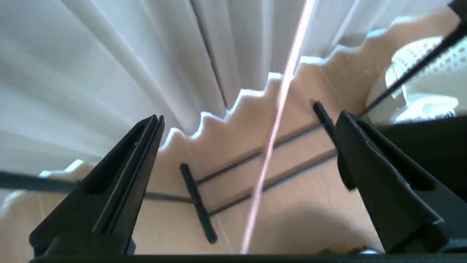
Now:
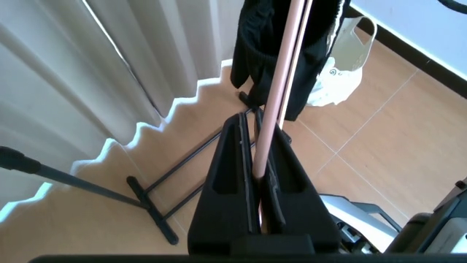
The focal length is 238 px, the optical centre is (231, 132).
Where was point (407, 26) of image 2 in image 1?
out of view
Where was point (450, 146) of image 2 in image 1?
out of view
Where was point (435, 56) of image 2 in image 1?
out of view
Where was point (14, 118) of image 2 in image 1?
[93, 102]
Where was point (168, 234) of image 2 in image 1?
[209, 232]
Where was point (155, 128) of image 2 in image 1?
[219, 119]
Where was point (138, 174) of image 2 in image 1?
[192, 164]
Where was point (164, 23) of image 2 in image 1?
[258, 20]
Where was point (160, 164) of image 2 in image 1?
[216, 159]
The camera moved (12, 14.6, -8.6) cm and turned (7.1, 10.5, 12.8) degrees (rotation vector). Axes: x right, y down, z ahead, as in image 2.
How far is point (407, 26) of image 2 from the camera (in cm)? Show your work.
In image 1: out of view, so can't triangulate
Estimated depth ~ 133.4 cm
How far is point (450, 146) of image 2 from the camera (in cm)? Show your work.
In image 1: out of view, so can't triangulate
Estimated depth ~ 121.3 cm
